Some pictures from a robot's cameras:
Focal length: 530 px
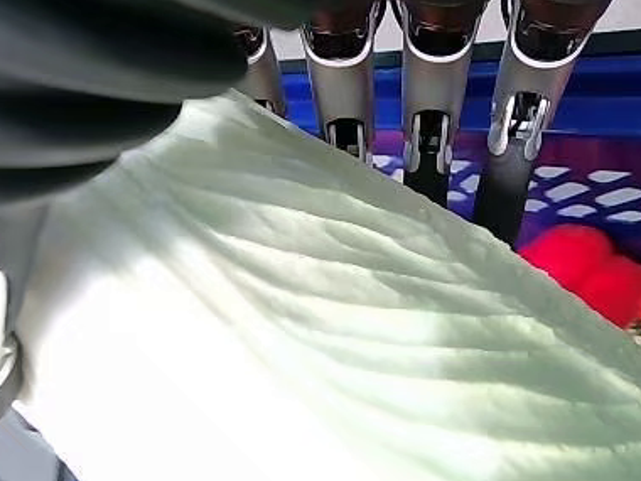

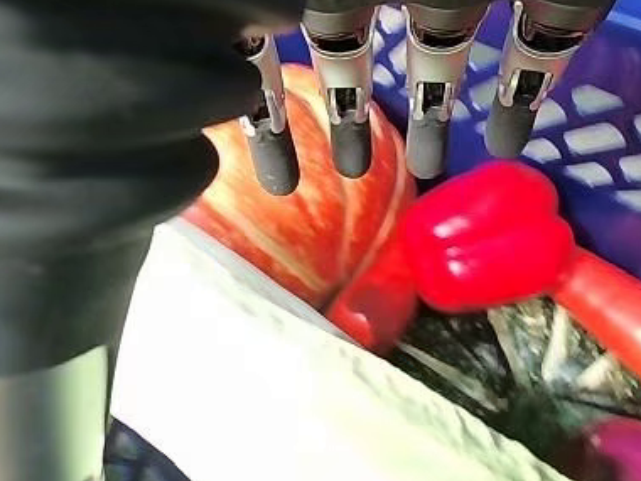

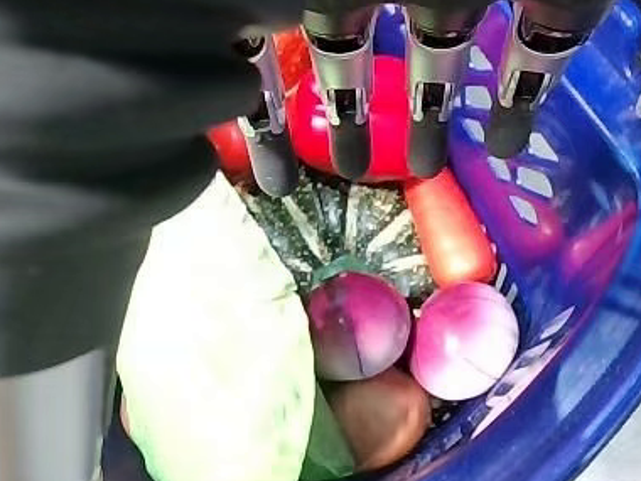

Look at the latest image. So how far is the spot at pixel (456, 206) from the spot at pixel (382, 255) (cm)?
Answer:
6.1
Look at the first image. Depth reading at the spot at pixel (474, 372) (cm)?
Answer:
7.8
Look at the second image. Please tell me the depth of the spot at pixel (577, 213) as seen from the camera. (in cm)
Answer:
29.4
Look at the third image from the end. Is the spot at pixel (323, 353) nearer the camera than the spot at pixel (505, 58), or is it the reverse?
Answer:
spot at pixel (323, 353)
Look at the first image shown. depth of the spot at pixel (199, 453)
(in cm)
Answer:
8.7
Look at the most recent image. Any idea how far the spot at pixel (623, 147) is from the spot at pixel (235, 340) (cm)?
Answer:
17.3
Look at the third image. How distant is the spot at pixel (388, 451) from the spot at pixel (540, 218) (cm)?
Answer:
14.5
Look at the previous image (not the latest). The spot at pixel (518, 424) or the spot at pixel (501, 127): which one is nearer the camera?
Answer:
spot at pixel (501, 127)
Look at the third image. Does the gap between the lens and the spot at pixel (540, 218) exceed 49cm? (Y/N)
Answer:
N
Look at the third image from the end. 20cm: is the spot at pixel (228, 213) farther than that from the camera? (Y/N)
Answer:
N
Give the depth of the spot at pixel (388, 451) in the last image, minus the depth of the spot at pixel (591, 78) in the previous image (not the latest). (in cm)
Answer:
5.3
